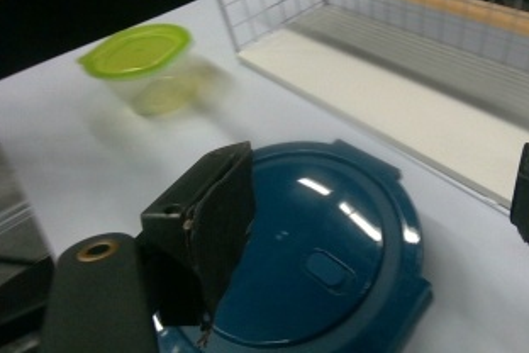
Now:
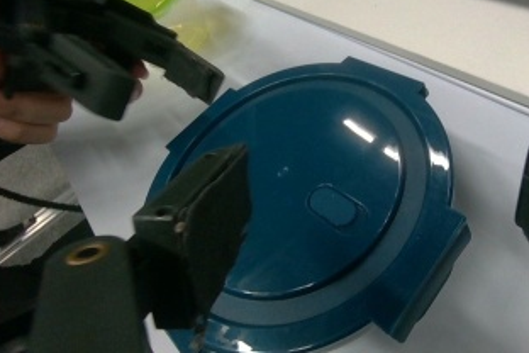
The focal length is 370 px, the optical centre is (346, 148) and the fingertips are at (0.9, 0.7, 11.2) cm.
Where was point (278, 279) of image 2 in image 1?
[278, 329]
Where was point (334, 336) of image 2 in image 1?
out of view
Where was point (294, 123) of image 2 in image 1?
[290, 192]
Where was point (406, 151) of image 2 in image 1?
[385, 226]
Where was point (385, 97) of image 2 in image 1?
[368, 178]
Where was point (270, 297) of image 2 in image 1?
[270, 345]
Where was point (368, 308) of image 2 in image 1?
out of view
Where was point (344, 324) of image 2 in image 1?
out of view
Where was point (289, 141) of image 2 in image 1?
[286, 209]
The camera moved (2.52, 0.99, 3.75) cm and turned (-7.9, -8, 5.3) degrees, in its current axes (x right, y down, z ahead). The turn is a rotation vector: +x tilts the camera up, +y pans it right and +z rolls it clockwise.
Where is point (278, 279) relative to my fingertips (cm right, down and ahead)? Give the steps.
Same point in image 1: (278, 329)
Lens distortion: small
Corrected for the turn = (278, 329) rotated by (7.9, 8, -5.3) degrees = (346, 270)
Disparity in x = 346 - 278 = 68 px
Pixels from centre = 346 - 346 = 0 px
Depth = (focal length × move right - pixels from centre × move ahead) / disparity = (370 × 2.52 - 0 × 3.75) / 68 = (932.4 - 0) / 68 = 932.4 / 68 = 13.7 cm
Right of the camera = (x - centre x) × depth / focal length = (278 - 346) × 13.7 / 370 = -2.5 cm
Down from the camera = (y - centre y) × depth / focal length = (279 - 148) × 13.7 / 370 = 4.9 cm
From the fingertips = (right, down, depth) - fingertips = (-2.5, 4.9, 13.7) - (0.9, 0.7, 11.2) = (-3.4, 4.2, 2.5) cm
Between the fingers? no
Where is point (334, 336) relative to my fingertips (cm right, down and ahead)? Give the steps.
Same point in image 1: out of view, so can't triangulate
Estimated depth ≈ 12.5 cm
Right of the camera = (x - centre x) × depth / focal length = (334 - 346) × 12.5 / 370 = -0.4 cm
Down from the camera = (y - centre y) × depth / focal length = (336 - 148) × 12.5 / 370 = 6.4 cm
From the fingertips = (right, down, depth) - fingertips = (-0.4, 6.4, 12.5) - (0.9, 0.7, 11.2) = (-1.3, 5.7, 1.3) cm
Between the fingers? no
